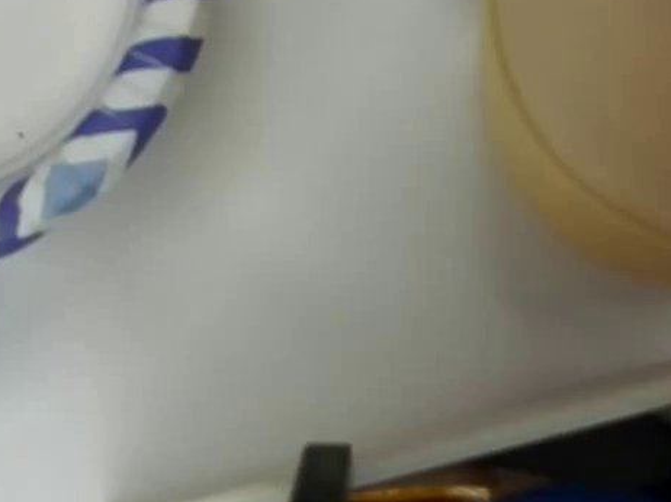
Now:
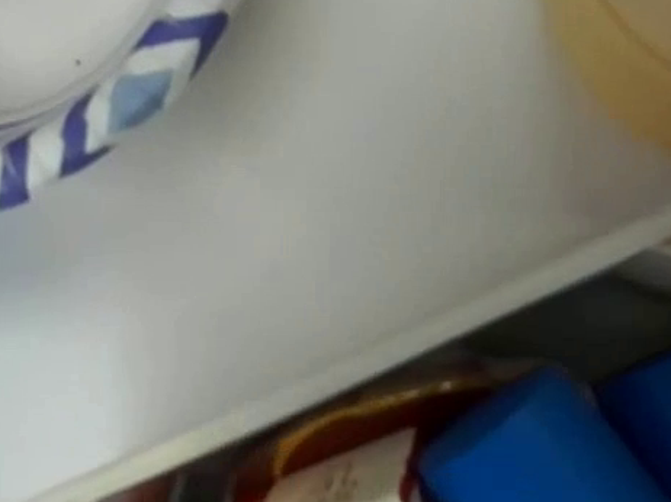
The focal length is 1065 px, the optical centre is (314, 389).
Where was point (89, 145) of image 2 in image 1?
[21, 231]
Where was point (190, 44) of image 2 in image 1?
[127, 135]
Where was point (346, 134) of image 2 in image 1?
[287, 221]
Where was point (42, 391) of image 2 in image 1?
out of view
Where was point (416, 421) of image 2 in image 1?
moved
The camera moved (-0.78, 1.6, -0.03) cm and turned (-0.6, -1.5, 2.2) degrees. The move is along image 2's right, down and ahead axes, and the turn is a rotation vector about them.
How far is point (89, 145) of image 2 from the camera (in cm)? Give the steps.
In image 1: (21, 231)
Lens distortion: small
With the camera's turn undone = (21, 231) rotated by (0.6, 1.5, -2.2) degrees = (44, 231)
Parallax in y = 231 - 145 = 86 px
Pixels from centre = 231 - 389 = -158 px
Depth = (focal length * move down - pixels from centre * move ahead) / parallax = (1065 * 1.6 - (-158) * (-0.03)) / 86 = (1704 - 4.74) / 86 = 1699.26 / 86 = 19.8 cm
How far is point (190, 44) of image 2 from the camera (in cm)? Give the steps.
In image 1: (127, 135)
Lens distortion: small
With the camera's turn undone = (127, 135) rotated by (0.6, 1.5, -2.2) degrees = (145, 131)
Parallax in y = 131 - 44 = 87 px
Pixels from centre = 131 - 389 = -258 px
Depth = (focal length * move down - pixels from centre * move ahead) / parallax = (1065 * 1.6 - (-258) * (-0.03)) / 87 = (1704 - 7.74) / 87 = 1696.26 / 87 = 19.5 cm
